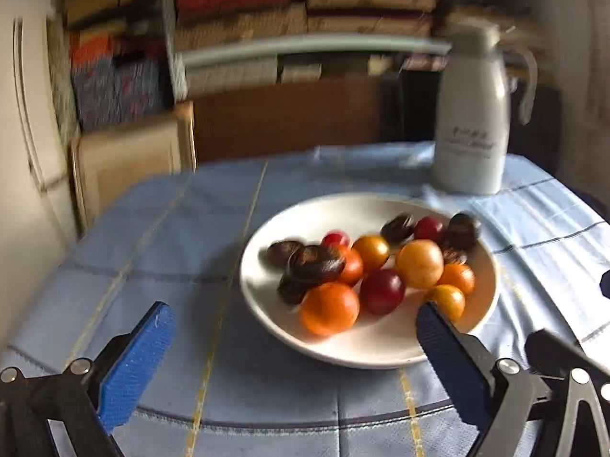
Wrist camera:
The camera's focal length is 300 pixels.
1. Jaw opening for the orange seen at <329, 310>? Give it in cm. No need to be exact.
5cm.
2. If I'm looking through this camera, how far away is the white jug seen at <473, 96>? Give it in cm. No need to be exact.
38cm.
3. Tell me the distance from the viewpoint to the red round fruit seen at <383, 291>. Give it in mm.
233mm.
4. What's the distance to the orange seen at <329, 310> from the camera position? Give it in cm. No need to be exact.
21cm.
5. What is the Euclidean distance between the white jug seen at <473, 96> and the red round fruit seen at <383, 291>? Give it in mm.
365mm.
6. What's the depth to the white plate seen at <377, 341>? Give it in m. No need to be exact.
0.22m.
